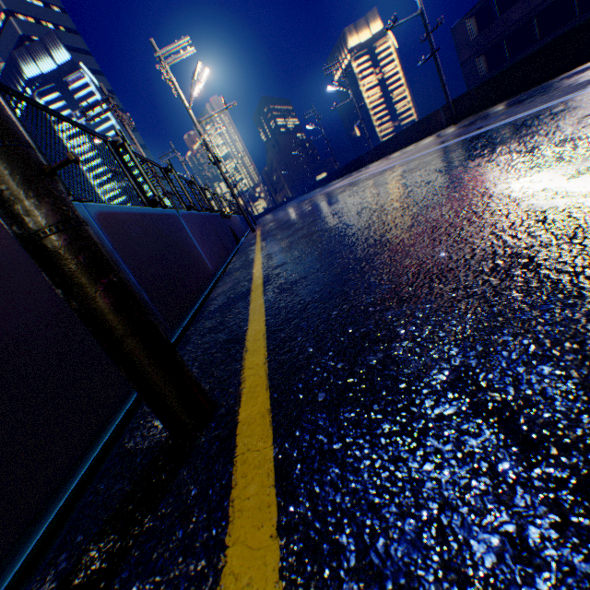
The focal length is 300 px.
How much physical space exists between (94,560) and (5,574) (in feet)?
0.89

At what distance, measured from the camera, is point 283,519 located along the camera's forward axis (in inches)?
26.9

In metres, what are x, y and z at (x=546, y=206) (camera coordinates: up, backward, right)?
(0.45, -1.52, 1.29)

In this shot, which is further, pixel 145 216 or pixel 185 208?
pixel 185 208

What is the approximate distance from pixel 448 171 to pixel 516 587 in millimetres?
4453

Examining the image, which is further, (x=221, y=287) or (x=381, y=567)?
(x=221, y=287)

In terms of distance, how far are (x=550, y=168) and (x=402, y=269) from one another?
1.42 m

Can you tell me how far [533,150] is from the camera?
273 cm

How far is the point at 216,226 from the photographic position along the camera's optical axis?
27.5ft

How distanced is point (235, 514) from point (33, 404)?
1079 millimetres

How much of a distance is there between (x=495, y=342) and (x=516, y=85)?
18355 mm

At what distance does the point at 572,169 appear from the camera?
183cm

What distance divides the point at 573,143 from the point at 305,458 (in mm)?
3100

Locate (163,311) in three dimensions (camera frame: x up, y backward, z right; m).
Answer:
(-0.15, -2.79, -1.24)

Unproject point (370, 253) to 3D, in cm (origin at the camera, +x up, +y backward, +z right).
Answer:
(32, -227, 58)

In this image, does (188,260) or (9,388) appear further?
(188,260)

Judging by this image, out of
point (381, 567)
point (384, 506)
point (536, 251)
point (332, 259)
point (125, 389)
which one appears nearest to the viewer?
point (381, 567)

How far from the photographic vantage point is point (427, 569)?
1.60 ft

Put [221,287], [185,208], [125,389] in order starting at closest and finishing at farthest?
[125,389], [221,287], [185,208]

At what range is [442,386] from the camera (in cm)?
81

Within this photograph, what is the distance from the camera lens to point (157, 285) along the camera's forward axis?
2928 millimetres

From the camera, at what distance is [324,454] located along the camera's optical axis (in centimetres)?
79

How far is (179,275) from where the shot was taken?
365 centimetres
